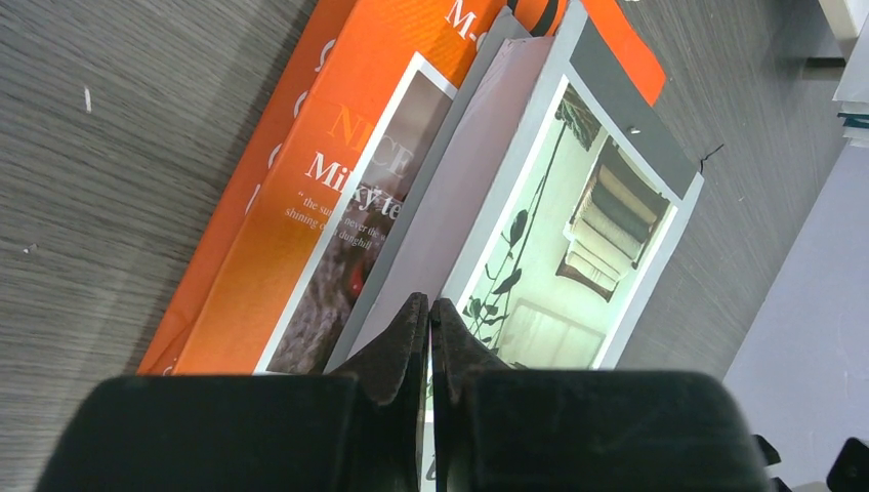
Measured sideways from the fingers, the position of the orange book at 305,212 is 4.2 centimetres left.
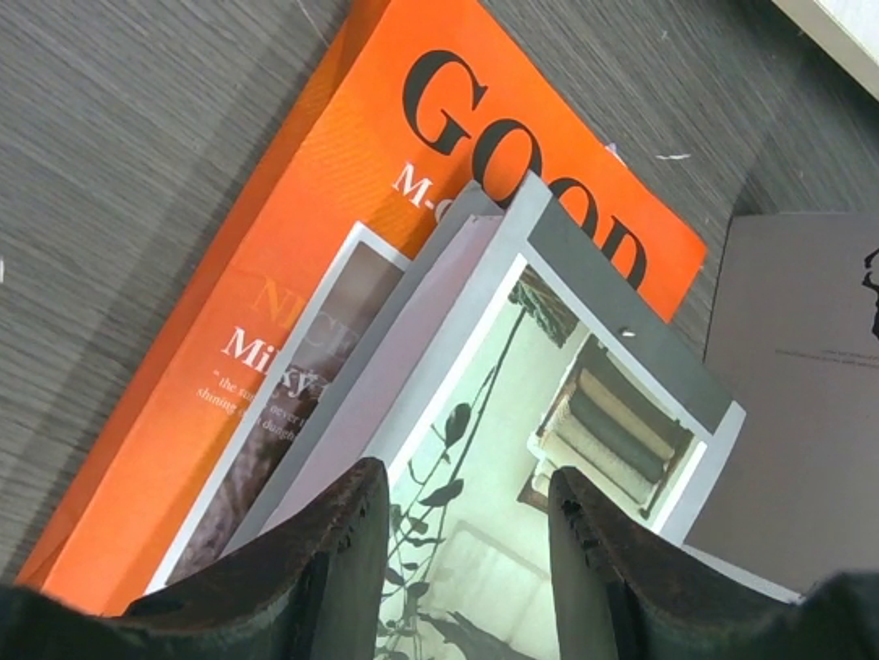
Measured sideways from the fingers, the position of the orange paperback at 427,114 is 1.4 centimetres left.
